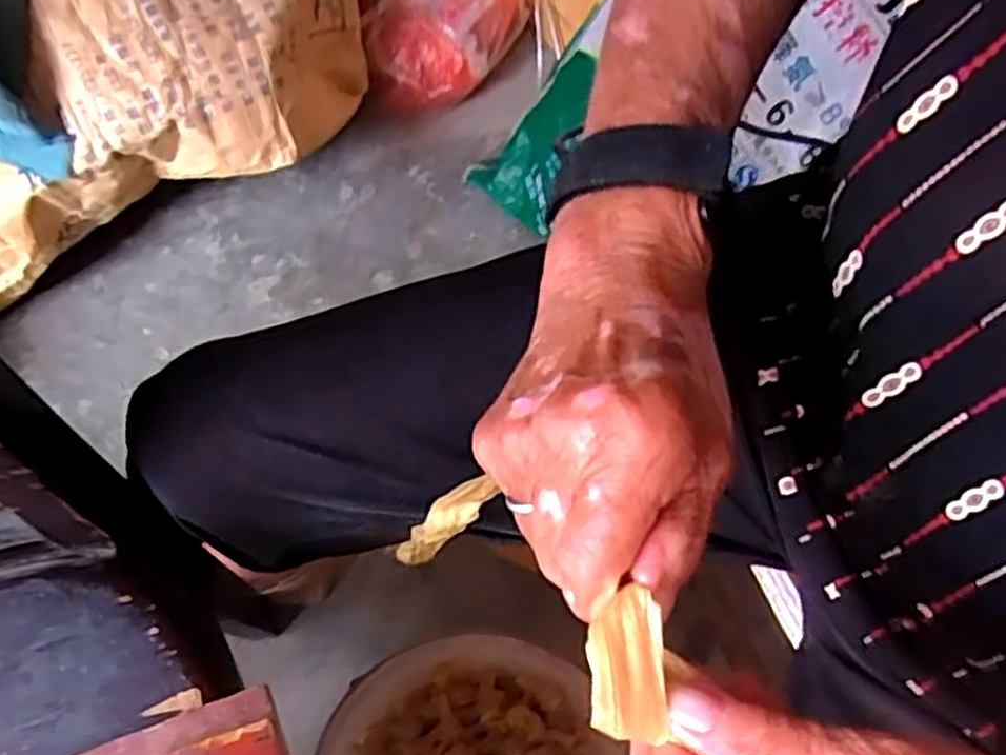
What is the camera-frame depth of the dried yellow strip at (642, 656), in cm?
22.2
